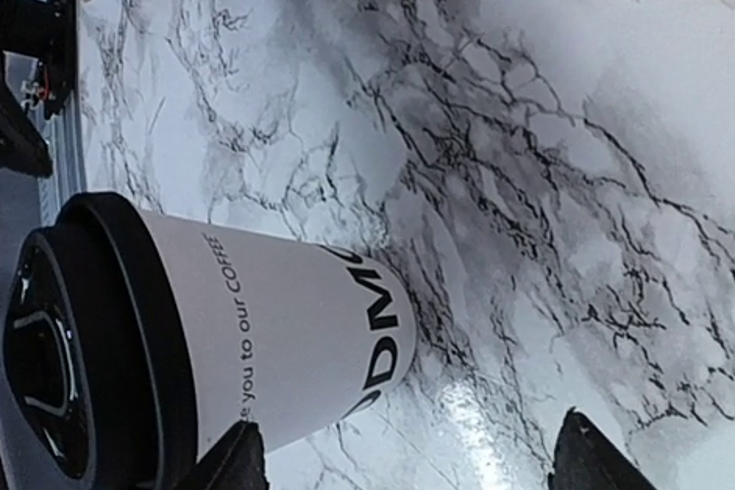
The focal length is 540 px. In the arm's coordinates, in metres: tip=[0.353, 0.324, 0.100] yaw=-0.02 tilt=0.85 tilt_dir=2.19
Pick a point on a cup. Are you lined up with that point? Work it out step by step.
Cup: at (161, 330)
Where the gripper would land if it went straight down: (555, 374)
Error right in the picture ≈ -0.045 m
Error up in the picture ≈ 0.022 m
Picture right, in the arm's axes = (cos(yaw), sin(yaw)) = (cos(-0.02), sin(-0.02)) = (1.000, -0.020)
Picture up, in the arm's axes = (-sin(yaw), cos(yaw)) = (0.020, 1.000)
Move = error right × picture right + error up × picture up = -0.045 × (1.000, -0.020) + 0.022 × (0.020, 1.000) = (-0.045, 0.023) m
Goal = tip + move = (0.353, 0.324) + (-0.045, 0.023) = (0.308, 0.347) m
Length of the move = √((-0.045)² + 0.023²) = 0.051 m
Lined up (within 0.02 m)? 0.051 ≥ 0.02, so no
